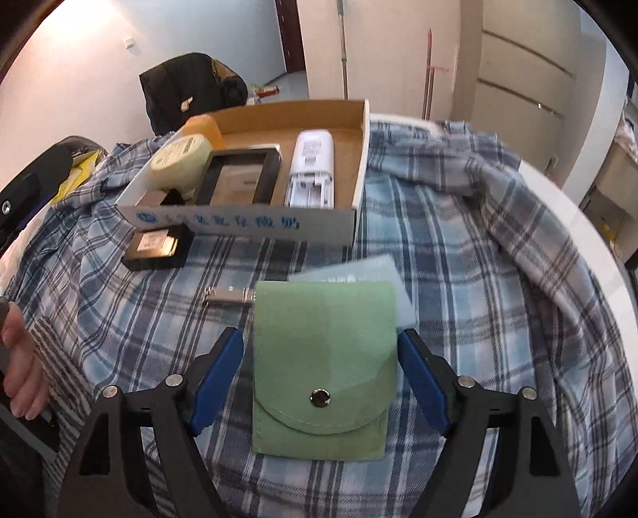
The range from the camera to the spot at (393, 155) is 0.22 metres.
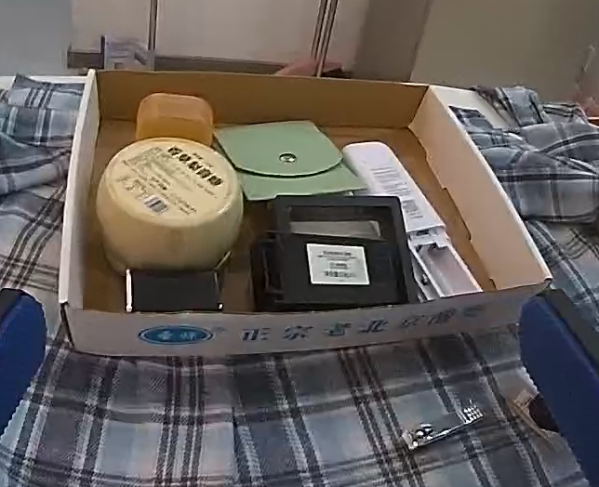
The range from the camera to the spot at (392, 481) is 0.23 metres.
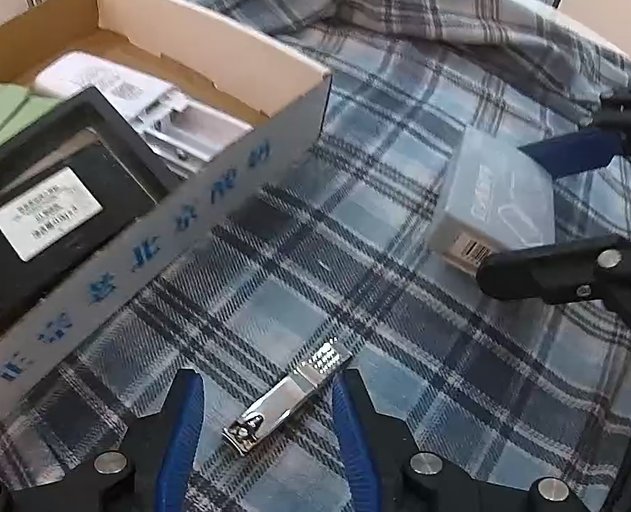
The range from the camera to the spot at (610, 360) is 0.15 metres.
